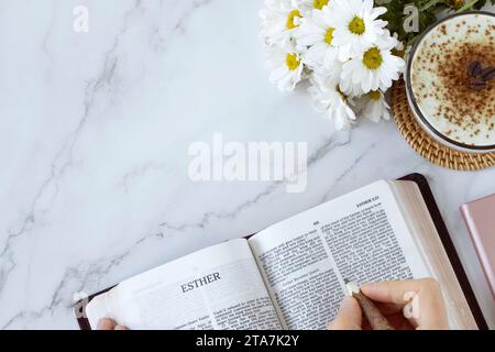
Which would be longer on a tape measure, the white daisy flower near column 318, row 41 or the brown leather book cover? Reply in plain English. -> Comparing the white daisy flower near column 318, row 41 with the brown leather book cover by longest dimension, the larger is the brown leather book cover.
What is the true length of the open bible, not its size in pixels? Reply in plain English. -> Along its longest axis, the open bible measures 27.2 cm.
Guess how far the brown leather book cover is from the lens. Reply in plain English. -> The depth of the brown leather book cover is 81.5 cm.
